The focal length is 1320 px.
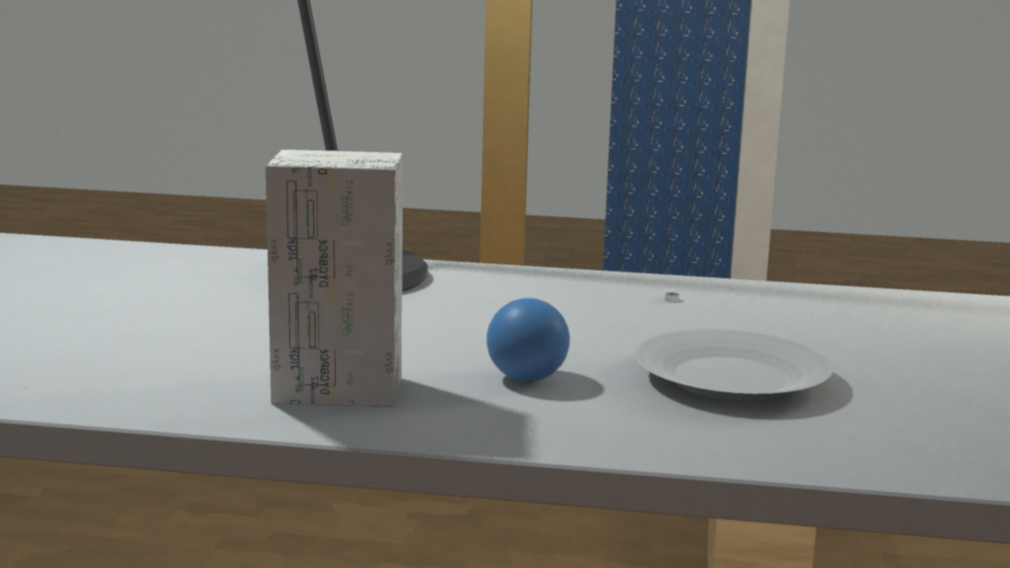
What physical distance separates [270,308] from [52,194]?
17.305ft

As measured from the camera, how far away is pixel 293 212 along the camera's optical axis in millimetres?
952

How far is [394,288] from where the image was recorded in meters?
0.969

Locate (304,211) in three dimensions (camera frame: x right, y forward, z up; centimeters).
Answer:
(-14.5, 95.2, 5.2)

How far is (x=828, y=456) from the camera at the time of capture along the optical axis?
0.924 meters

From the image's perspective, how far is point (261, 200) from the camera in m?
5.885

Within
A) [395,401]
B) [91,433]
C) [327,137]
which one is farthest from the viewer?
[327,137]

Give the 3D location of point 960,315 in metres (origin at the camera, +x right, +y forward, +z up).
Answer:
(0.438, 1.267, -0.030)

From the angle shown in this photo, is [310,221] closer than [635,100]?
Yes

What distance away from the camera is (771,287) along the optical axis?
4.411 feet

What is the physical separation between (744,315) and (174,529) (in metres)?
1.846

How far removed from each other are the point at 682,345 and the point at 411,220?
451.8cm

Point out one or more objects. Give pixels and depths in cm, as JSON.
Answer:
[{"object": "ball", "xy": [528, 339], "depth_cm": 101.8}]

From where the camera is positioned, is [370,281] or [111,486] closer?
[370,281]

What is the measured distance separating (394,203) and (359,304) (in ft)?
0.267

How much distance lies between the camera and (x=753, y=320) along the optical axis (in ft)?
4.041

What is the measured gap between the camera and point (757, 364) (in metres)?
1.099

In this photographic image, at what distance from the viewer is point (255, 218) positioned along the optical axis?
5.555 meters
